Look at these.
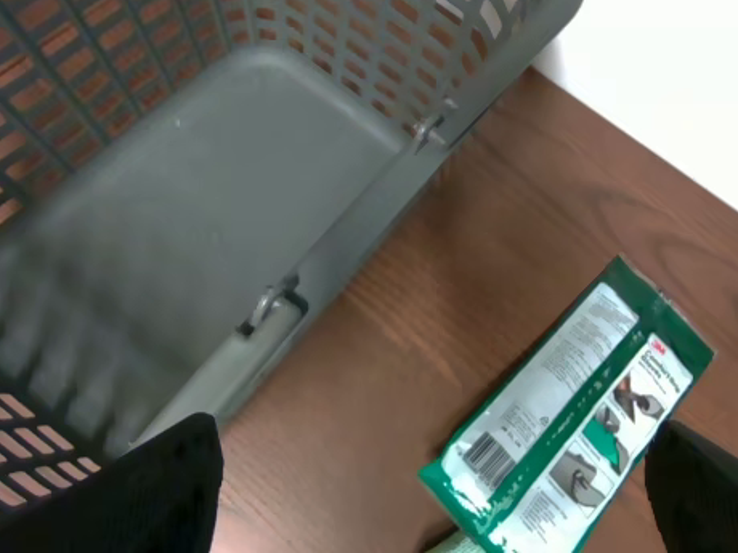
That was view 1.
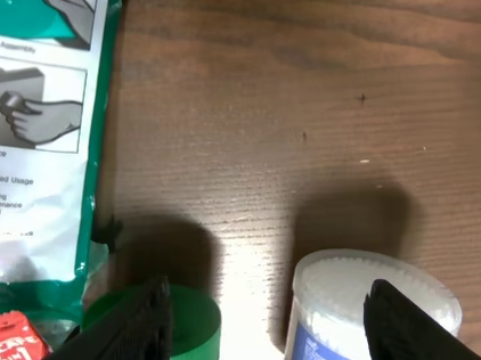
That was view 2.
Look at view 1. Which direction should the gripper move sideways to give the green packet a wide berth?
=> Left
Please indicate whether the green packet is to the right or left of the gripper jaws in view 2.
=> Left
